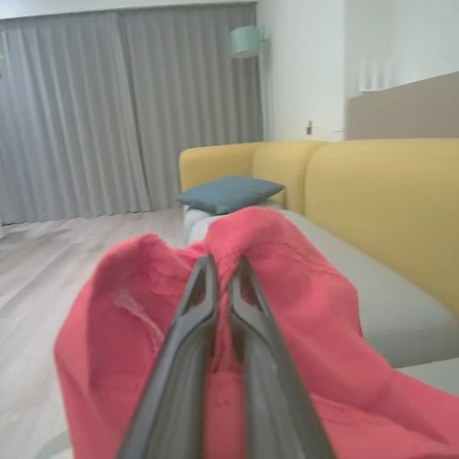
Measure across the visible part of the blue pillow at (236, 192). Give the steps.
Actual size ~ 50.8 cm
Endpoints: (188, 205), (274, 182)
Apparent size = sqrt((274 - 188)**2 + (205 - 182)**2) = 89 px
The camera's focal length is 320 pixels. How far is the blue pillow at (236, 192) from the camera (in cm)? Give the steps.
Distance from the camera = focal length * actual size / apparent size = 320 * 50.8 / 89 = 182.7 cm
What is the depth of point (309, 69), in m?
2.166
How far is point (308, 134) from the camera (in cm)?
232.2
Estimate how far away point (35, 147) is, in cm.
341.8
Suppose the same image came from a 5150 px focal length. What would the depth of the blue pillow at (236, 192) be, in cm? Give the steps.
Distance from the camera = focal length * actual size / apparent size = 5150 * 50.8 / 89 = 2939.6 cm
